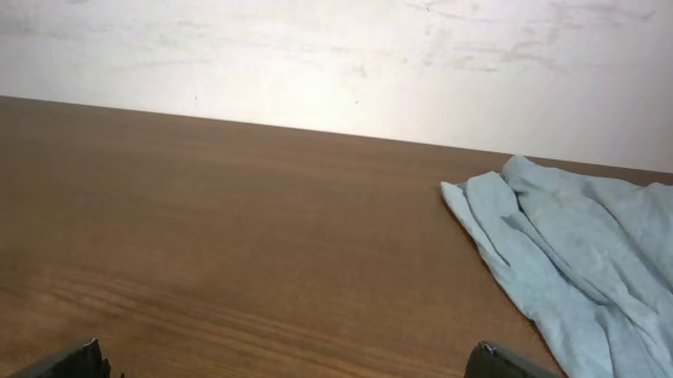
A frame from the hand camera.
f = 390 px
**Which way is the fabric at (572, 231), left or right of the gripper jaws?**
right

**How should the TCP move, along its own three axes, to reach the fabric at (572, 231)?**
right: 280 mm / down: 101 mm / forward: 271 mm

